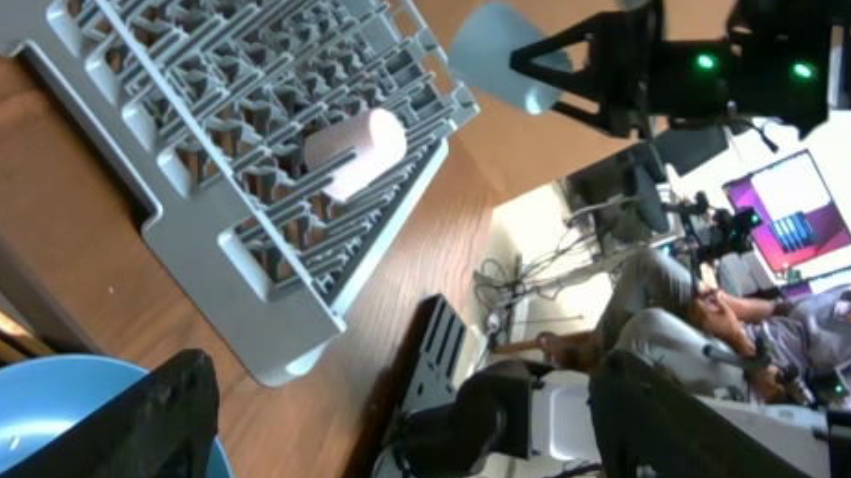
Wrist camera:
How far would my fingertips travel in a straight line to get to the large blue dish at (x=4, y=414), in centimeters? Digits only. 32.0
